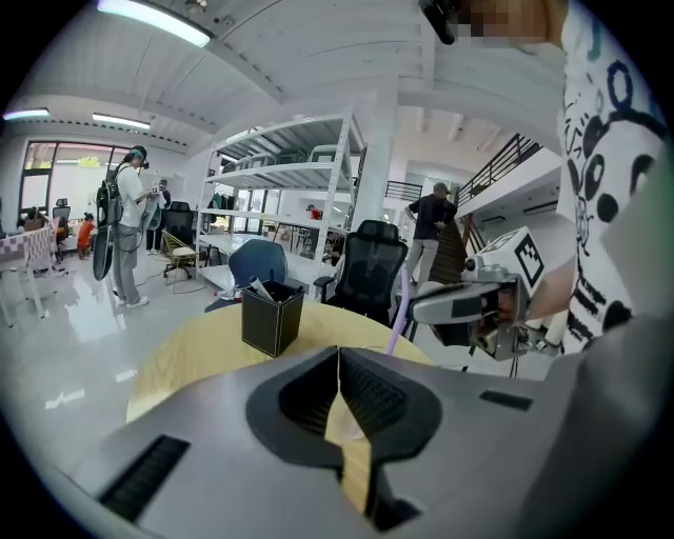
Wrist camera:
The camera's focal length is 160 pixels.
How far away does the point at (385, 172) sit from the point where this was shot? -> Somewhere near 4 ft.
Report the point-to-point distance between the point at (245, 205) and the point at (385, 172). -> 22 ft or so.
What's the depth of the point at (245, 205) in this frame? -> 20 ft from the camera.
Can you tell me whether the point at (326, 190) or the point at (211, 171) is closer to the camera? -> The point at (326, 190) is in front.
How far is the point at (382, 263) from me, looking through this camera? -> The depth is 4 ft.
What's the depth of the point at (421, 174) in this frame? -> 20 ft or so.
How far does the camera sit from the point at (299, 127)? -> Somewhere near 4 ft.
